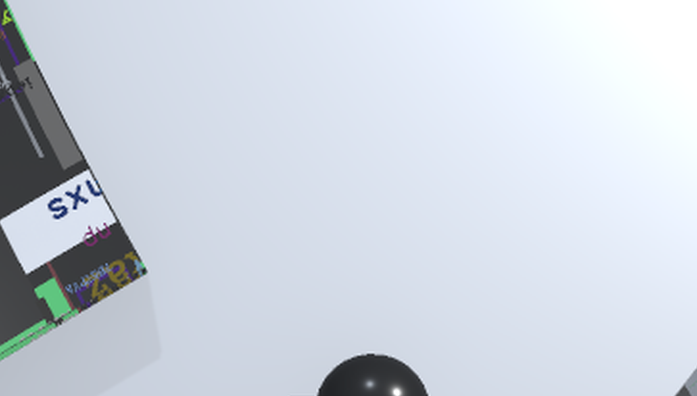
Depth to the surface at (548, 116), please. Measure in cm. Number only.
31.2
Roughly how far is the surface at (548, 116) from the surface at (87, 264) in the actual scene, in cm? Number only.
21.9
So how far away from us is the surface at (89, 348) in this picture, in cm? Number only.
23.7
